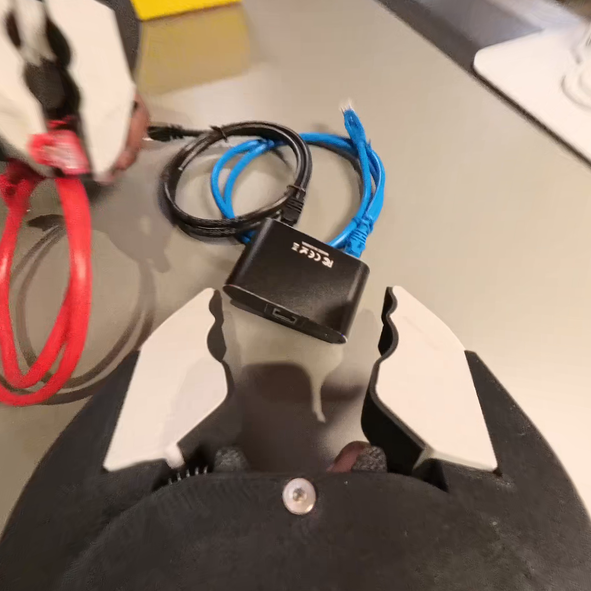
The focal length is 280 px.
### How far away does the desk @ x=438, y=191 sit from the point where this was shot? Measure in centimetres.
22.1 cm

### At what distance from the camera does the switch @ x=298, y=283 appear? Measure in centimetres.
15.6 cm

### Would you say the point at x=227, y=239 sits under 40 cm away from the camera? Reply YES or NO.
YES

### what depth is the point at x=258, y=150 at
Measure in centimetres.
24.1 cm

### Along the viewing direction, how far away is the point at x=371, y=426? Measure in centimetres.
7.2 cm

